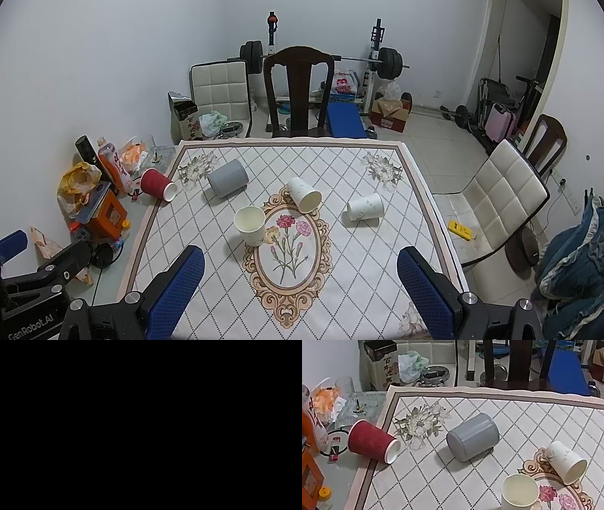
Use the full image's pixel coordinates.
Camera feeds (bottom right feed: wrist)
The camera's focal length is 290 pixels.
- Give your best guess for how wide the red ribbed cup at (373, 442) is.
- Approximately 0.074 m.
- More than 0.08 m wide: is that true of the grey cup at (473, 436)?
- Yes.
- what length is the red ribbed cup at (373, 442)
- Approximately 0.129 m.
